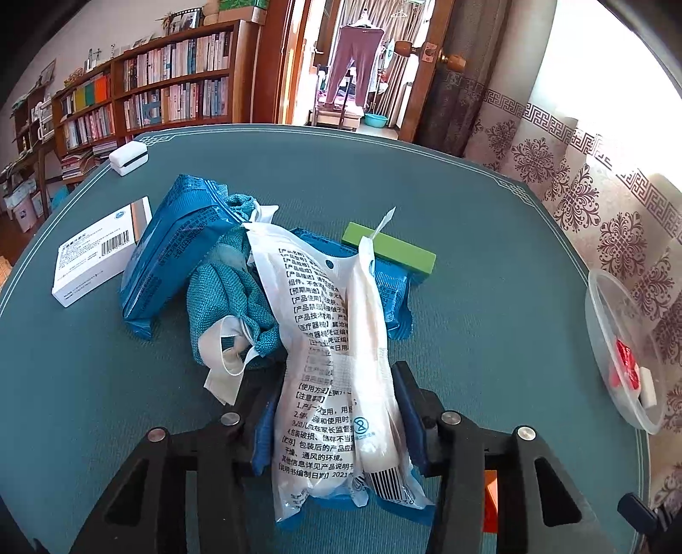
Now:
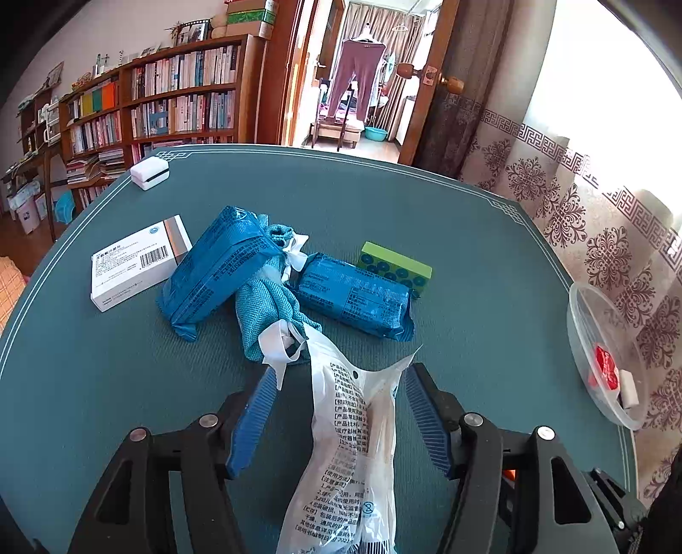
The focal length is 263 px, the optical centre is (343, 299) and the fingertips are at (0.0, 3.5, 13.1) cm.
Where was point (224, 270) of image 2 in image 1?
[170, 252]
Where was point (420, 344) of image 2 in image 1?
[419, 340]
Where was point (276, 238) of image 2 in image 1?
[235, 209]
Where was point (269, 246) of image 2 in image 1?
[220, 219]
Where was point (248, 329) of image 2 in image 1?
[195, 327]
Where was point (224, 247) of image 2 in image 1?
[169, 223]
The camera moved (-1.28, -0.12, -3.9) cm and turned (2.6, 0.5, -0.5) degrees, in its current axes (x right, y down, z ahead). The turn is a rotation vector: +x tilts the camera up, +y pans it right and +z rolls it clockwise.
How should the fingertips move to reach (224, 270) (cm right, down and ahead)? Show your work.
Same point in image 1: (170, 252)
Lens distortion: too large to triangulate
Estimated depth ~ 14.4 cm
Right of the camera ~ -7.0 cm
Down from the camera ~ -1.7 cm
From the fingertips = (right, down, depth) - fingertips = (-7.0, -1.7, 14.4) - (0.0, 3.5, 13.1) = (-7.0, -5.2, 1.3) cm
Between the fingers? no
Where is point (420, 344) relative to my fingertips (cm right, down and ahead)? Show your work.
Same point in image 1: (419, 340)
Lens distortion: small
Without the rotation = (419, 340) rotated by (-2.6, -0.5, 0.5) degrees = (417, 353)
Parallax in y = 353 - 344 = 9 px, too small to triangulate
Estimated depth ~ 19.5 cm
Right of the camera ~ 5.9 cm
Down from the camera ~ 3.4 cm
From the fingertips = (right, down, depth) - fingertips = (5.9, 3.4, 19.5) - (0.0, 3.5, 13.1) = (5.9, -0.1, 6.4) cm
Between the fingers? no
